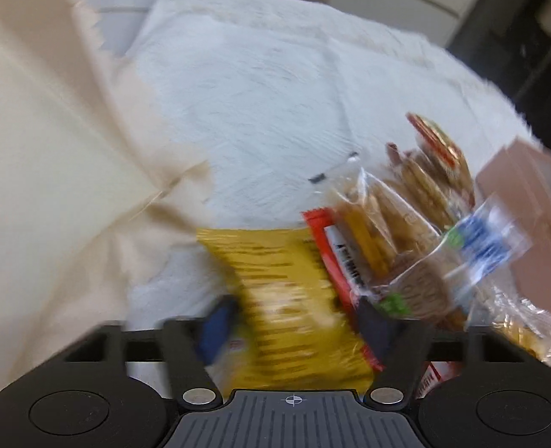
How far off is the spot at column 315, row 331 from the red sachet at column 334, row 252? 4.9 cm.
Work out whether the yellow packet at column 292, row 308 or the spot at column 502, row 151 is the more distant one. The spot at column 502, row 151.
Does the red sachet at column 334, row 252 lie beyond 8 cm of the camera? Yep.
